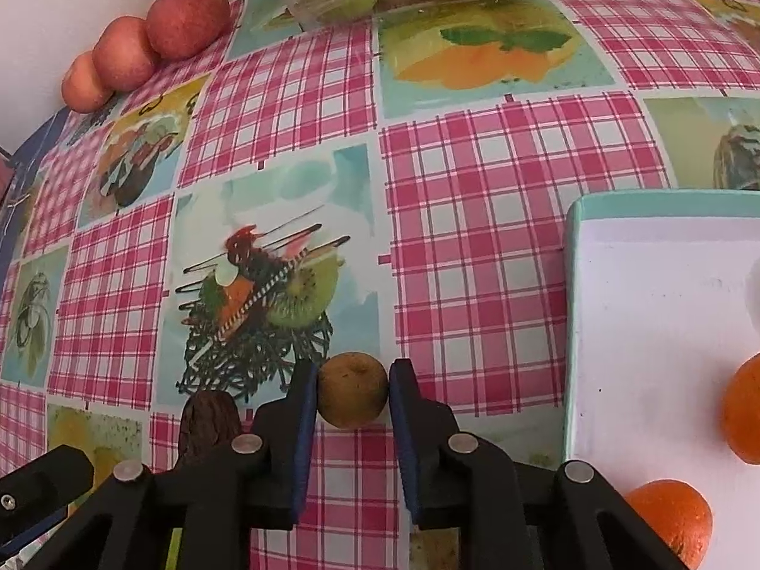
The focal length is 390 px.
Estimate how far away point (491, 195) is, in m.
0.144
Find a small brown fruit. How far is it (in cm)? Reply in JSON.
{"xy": [353, 389], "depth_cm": 11.9}
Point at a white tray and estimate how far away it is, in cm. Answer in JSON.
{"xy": [667, 293], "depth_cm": 10.4}
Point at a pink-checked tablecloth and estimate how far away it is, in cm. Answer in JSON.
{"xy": [478, 192], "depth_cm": 14.6}
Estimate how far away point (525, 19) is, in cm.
17.0
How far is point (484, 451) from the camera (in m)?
0.074
